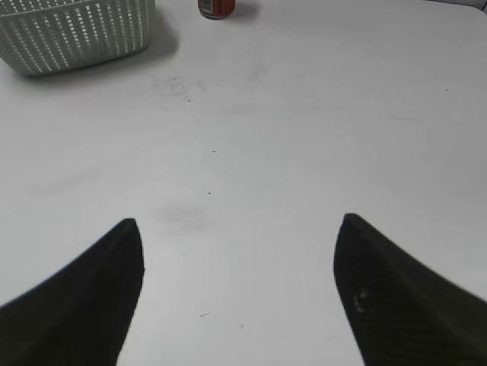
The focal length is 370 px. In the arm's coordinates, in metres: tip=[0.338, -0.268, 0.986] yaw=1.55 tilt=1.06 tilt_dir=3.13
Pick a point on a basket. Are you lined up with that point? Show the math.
Basket: pixel (48, 36)
Where the gripper would land if it went straight down: (243, 360)
Error right in the picture ≈ -0.206 m
Error up in the picture ≈ 0.309 m
Picture right, in the arm's axes = (cos(yaw), sin(yaw)) = (cos(1.55), sin(1.55)) = (0.021, 1.000)
Picture up, in the arm's axes = (-sin(yaw), cos(yaw)) = (-1.000, 0.021)
Move = error right × picture right + error up × picture up = -0.206 × (0.021, 1.000) + 0.309 × (-1.000, 0.021) = (-0.313, -0.200) m
Goal = tip + move = (0.338, -0.268) + (-0.313, -0.200) = (0.025, -0.468) m
Length of the move = √((-0.313)² + (-0.200)²) = 0.371 m
Lined up (within 0.02 m)? 0.371 ≥ 0.02, so no
